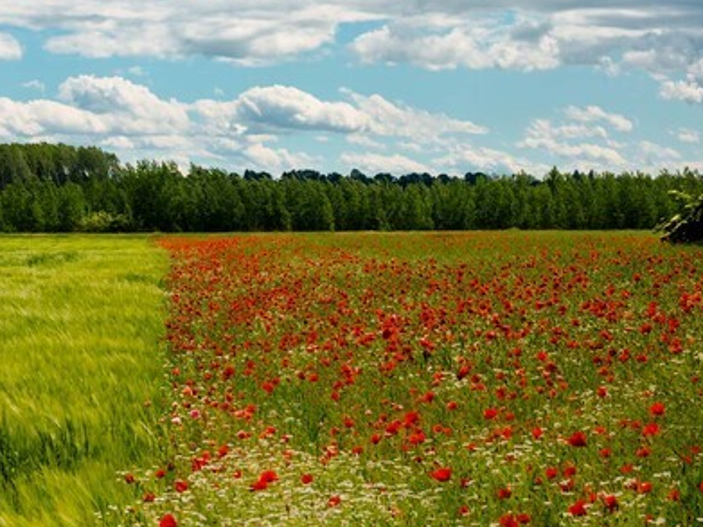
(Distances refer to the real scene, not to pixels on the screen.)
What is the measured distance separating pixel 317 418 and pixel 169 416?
3.99ft

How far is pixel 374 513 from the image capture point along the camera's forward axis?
678 cm

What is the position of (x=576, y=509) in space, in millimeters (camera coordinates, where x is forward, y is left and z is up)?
(5998, -1012, -1133)

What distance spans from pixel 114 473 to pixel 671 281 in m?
15.4

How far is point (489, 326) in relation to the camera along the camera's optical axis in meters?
14.5

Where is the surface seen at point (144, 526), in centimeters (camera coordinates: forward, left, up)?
(630, 107, -135)

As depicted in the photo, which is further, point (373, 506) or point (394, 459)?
point (394, 459)

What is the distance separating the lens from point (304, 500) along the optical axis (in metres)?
6.82

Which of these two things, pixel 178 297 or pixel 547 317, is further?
pixel 178 297

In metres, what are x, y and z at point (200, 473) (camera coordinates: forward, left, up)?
(7.21, 0.89, -1.23)

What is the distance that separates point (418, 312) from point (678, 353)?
3997 millimetres

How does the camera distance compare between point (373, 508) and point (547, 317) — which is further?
point (547, 317)

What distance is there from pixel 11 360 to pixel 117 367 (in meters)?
1.00

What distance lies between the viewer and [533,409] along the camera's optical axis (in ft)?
33.7

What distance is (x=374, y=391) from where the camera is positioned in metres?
10.7

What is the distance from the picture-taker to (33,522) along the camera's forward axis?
19.3 feet

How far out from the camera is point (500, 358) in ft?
40.9

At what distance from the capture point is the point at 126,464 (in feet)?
26.4

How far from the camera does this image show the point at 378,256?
116ft

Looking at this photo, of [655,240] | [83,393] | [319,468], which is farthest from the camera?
[655,240]

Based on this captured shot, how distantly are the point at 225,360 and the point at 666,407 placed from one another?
14.5 ft

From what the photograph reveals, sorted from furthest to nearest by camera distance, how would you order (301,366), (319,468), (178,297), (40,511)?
1. (178,297)
2. (301,366)
3. (319,468)
4. (40,511)

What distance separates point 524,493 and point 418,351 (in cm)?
523
